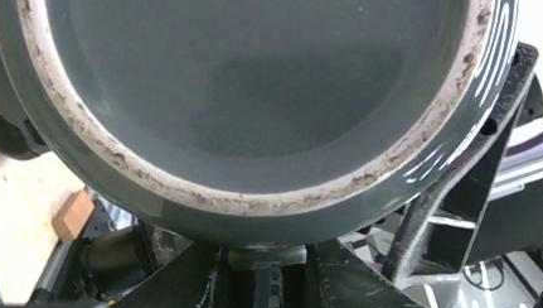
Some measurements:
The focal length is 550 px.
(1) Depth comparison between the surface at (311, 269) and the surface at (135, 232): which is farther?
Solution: The surface at (135, 232)
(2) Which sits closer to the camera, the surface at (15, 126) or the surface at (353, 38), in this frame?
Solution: The surface at (353, 38)
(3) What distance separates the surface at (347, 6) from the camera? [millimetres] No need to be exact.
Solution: 100 mm
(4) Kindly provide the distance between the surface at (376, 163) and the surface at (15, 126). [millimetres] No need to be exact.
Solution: 418 mm
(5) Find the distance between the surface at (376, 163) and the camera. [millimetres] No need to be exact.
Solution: 95 mm
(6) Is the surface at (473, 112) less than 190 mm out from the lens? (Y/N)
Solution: Y
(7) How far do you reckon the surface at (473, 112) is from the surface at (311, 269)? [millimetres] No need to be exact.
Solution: 42 mm
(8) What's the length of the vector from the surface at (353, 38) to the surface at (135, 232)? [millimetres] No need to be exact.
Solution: 483 mm
